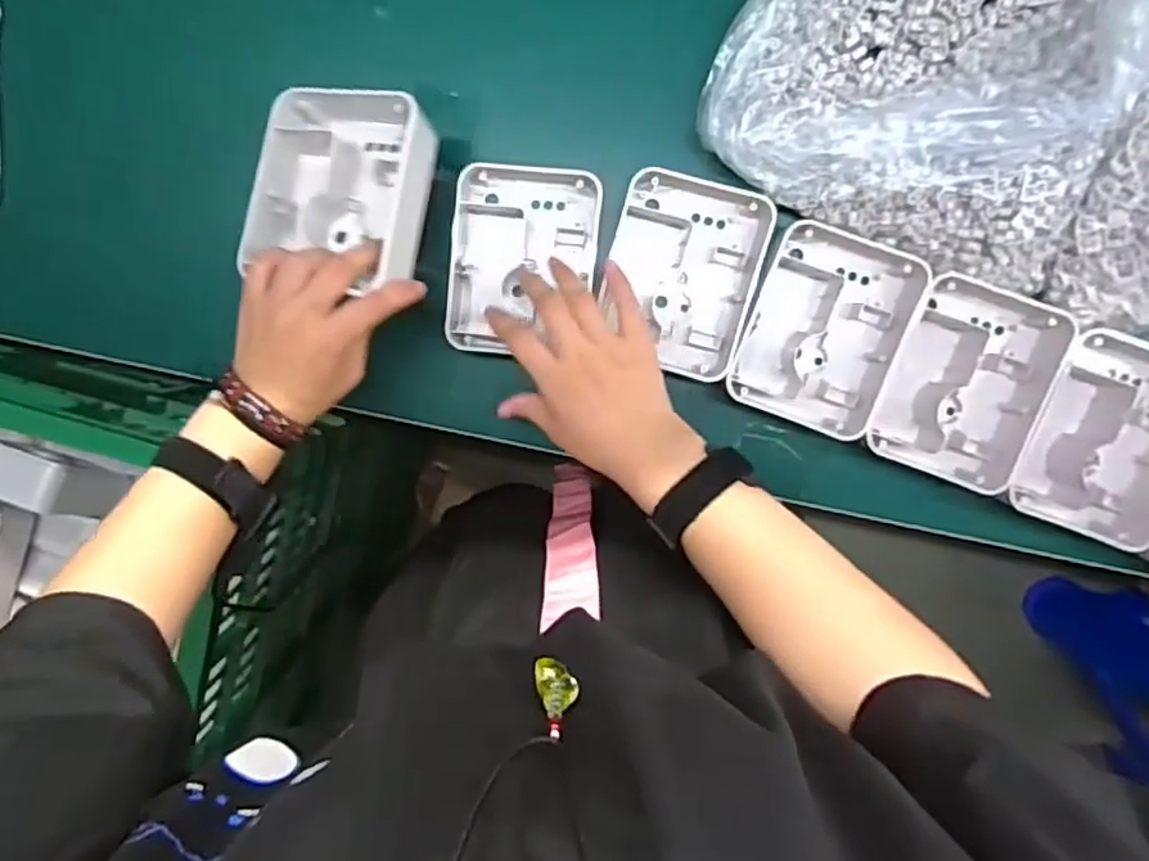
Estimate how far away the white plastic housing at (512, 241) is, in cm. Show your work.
Endpoints: (498, 164), (498, 353)
Real size ≈ 13.4 cm
Size in pixels = 353 − 164 = 189 px
Focal length ≈ 730 px
Depth = focal length × real size ÷ size in pixels = 730 × 13.4 ÷ 189 = 51.8 cm
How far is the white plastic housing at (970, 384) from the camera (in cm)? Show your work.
Endpoints: (1008, 292), (927, 475)
Real size ≈ 13.6 cm
Size in pixels = √((1008 − 927)² + (475 − 292)²) = 200 px
Depth = focal length × real size ÷ size in pixels = 730 × 13.6 ÷ 200 = 49.6 cm
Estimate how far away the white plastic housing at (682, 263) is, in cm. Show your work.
Endpoints: (722, 183), (666, 372)
Real size ≈ 13.7 cm
Size in pixels = √((722 − 666)² + (372 − 183)²) = 197 px
Depth = focal length × real size ÷ size in pixels = 730 × 13.7 ÷ 197 = 50.8 cm
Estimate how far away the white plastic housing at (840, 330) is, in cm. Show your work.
Endpoints: (863, 239), (791, 423)
Real size ≈ 13.5 cm
Size in pixels = √((863 − 791)² + (423 − 239)²) = 198 px
Depth = focal length × real size ÷ size in pixels = 730 × 13.5 ÷ 198 = 49.8 cm
